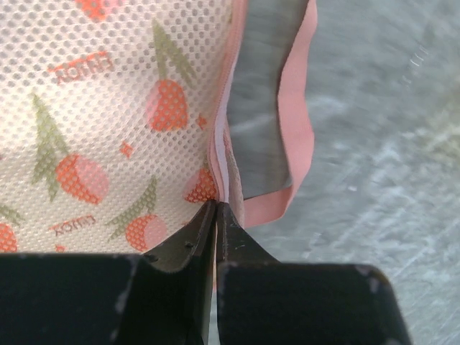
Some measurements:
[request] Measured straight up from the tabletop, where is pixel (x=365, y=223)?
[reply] Its height is 0.0 cm.
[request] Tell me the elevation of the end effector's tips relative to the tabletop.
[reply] The drop is 3.7 cm.
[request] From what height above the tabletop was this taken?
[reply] The camera is at 15.8 cm.
